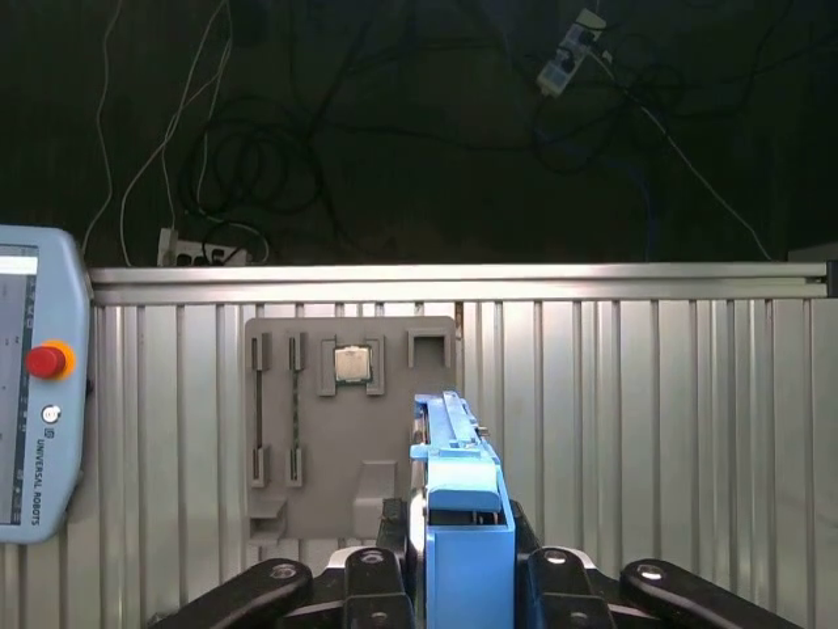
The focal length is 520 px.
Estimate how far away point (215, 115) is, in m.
1.351
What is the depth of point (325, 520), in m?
0.510
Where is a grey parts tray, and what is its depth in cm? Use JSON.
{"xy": [333, 383], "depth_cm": 50.1}
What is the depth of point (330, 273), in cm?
51.8
